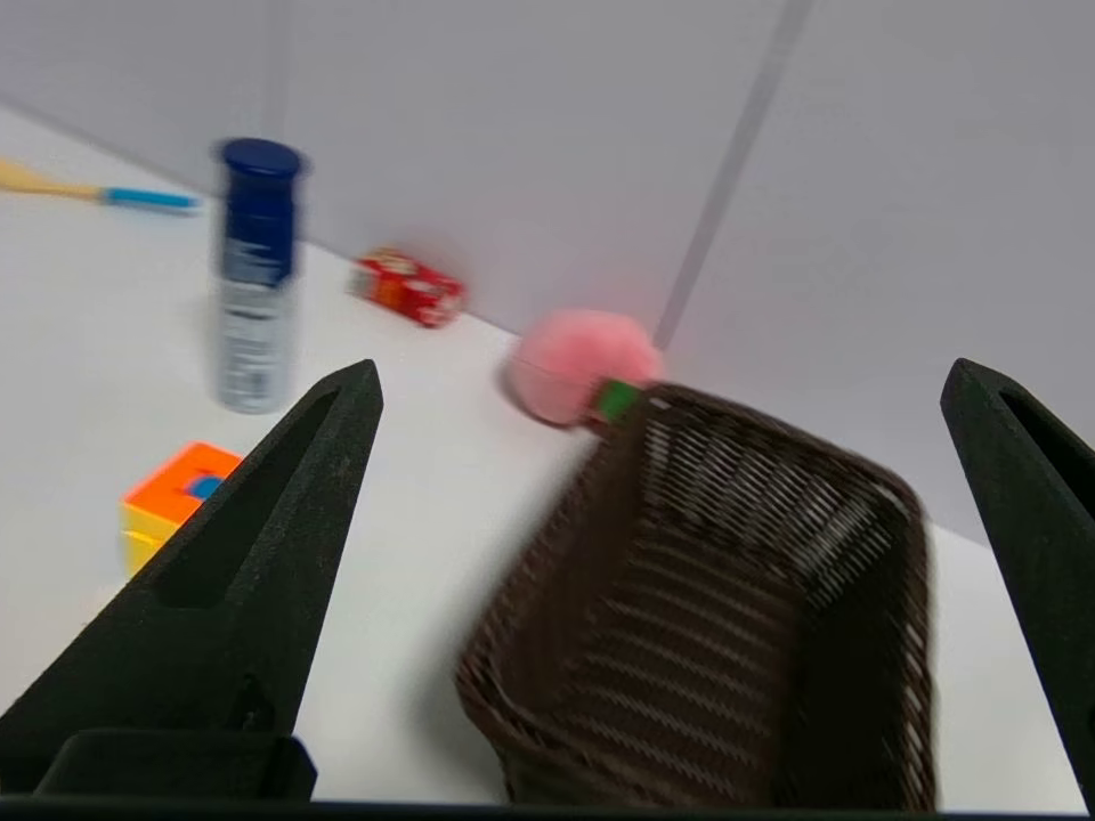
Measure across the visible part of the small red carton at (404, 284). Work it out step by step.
True span ≈ 10.3 cm
Edges: (354, 261), (460, 311)
Span in pixels = sqrt((460 - 354)^2 + (311 - 261)^2) = 117 px
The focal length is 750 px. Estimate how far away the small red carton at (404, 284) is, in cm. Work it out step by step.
Distance = focal length * true span / span in pixels = 750 * 10.3 / 117 = 66.0 cm
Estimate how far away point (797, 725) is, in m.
0.419
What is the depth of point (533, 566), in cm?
34.1
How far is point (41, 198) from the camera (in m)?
0.644
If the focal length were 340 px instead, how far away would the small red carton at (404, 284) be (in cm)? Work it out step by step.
Distance = focal length * true span / span in pixels = 340 * 10.3 / 117 = 29.9 cm
